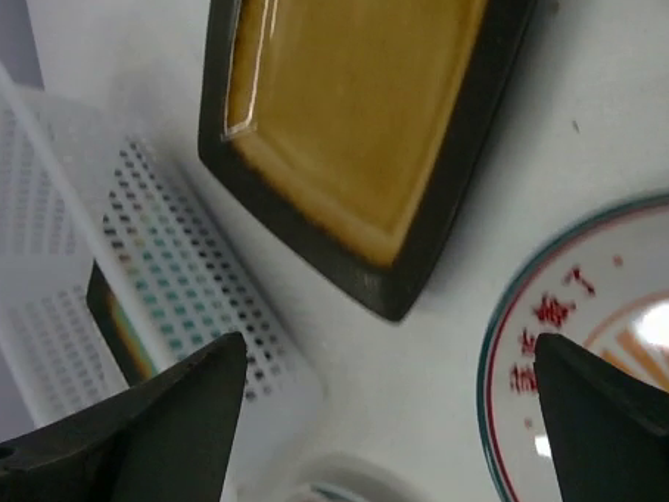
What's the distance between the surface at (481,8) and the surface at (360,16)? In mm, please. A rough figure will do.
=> It comes to 79 mm.
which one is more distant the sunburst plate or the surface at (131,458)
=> My answer is the sunburst plate.
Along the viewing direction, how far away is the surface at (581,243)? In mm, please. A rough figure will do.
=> Maybe 230 mm.
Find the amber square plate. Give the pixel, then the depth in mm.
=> (351,80), 305 mm
